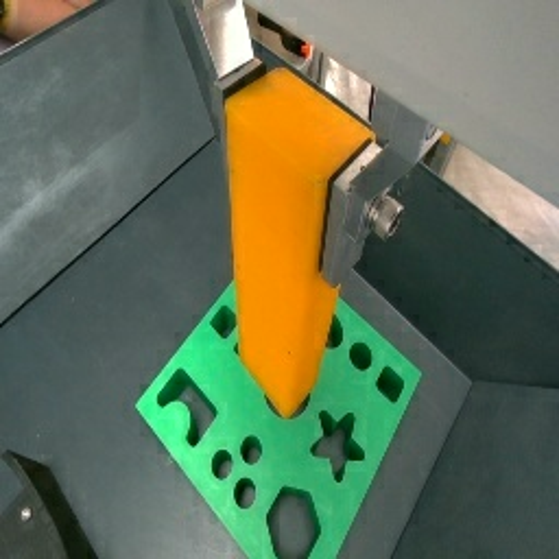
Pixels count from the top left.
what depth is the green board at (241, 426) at 36.4 cm.
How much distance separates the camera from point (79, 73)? 49.2 cm.
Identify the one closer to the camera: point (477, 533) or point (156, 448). Point (477, 533).
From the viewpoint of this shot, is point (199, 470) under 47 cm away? Yep.
